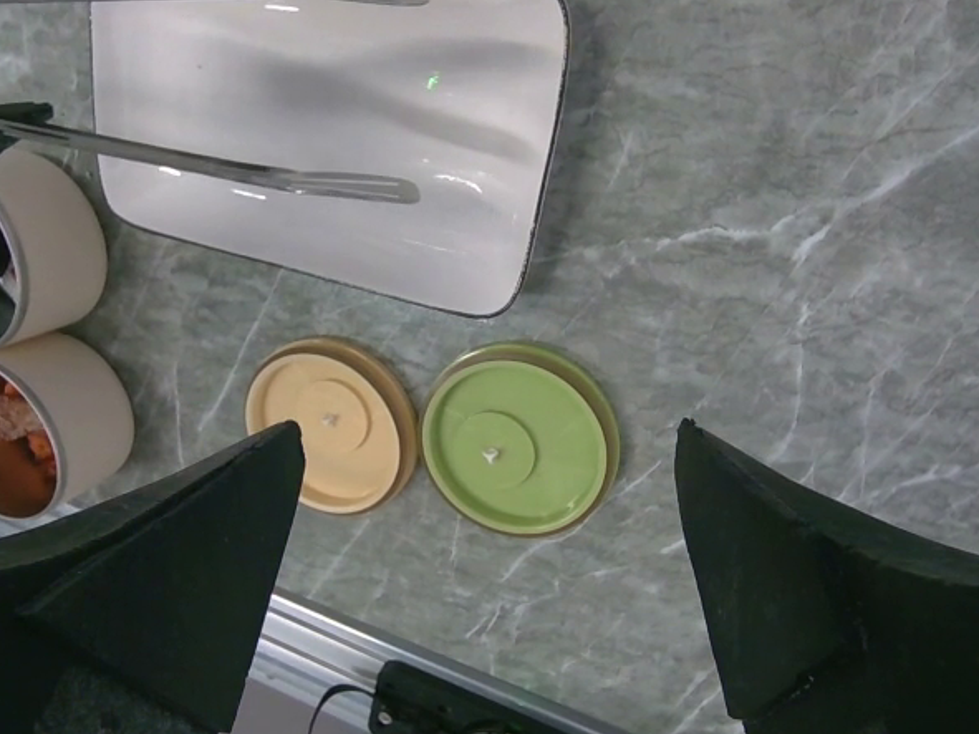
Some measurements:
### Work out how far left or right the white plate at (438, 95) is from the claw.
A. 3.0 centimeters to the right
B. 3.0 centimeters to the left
B

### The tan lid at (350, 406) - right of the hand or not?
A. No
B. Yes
A

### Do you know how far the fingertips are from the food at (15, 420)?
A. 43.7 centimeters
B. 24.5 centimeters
A

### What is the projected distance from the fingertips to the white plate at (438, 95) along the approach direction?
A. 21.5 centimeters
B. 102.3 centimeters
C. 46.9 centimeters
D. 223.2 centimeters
A

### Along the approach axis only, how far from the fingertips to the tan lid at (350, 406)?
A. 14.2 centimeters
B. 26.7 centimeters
A

